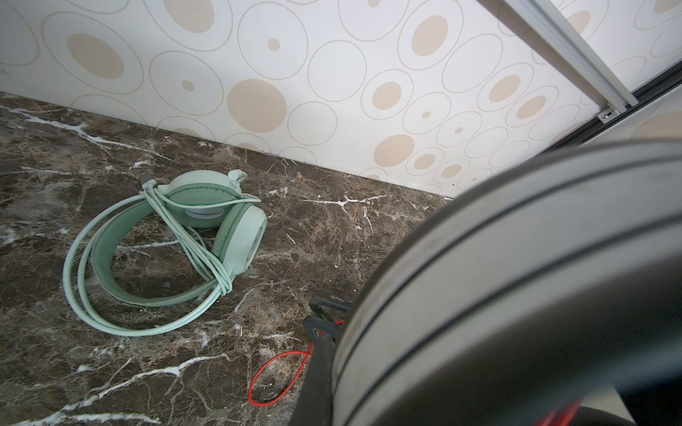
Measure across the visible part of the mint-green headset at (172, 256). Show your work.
Real size ~ 17.5 cm
Edge pixels: (122, 200), (213, 302)
Apparent size = sqrt((213 - 122)**2 + (302 - 200)**2) = 137 px
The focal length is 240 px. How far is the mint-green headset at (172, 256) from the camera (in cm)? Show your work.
Distance from the camera = focal length * real size / apparent size = 240 * 17.5 / 137 = 30.7 cm
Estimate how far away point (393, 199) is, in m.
0.668
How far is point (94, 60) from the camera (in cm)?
34.3
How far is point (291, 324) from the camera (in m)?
0.385
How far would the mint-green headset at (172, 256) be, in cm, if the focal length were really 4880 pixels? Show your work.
Distance from the camera = focal length * real size / apparent size = 4880 * 17.5 / 137 = 623.4 cm
